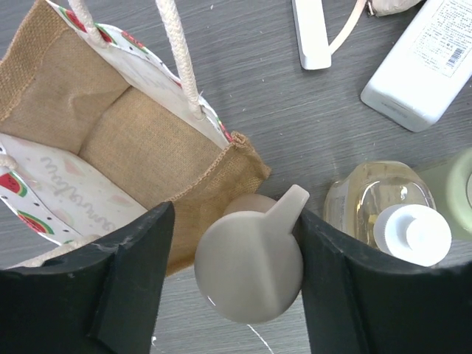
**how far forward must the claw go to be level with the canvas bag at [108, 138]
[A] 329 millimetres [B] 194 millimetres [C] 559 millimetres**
[B]

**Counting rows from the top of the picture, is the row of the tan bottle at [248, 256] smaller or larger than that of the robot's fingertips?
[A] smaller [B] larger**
[B]

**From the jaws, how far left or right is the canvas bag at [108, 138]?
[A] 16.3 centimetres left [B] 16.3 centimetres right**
[A]

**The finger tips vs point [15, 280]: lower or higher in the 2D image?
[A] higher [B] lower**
[A]

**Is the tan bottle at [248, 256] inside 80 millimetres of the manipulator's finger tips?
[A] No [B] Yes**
[B]

